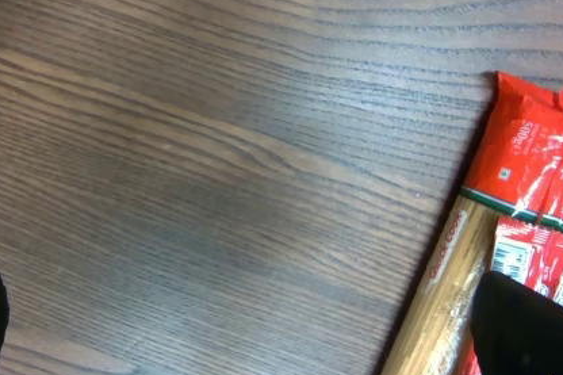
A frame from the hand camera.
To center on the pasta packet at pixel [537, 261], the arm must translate right.
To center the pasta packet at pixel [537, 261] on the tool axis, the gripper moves 14.6 cm right and 7.1 cm down.
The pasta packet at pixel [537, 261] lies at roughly 20.7 cm from the camera.
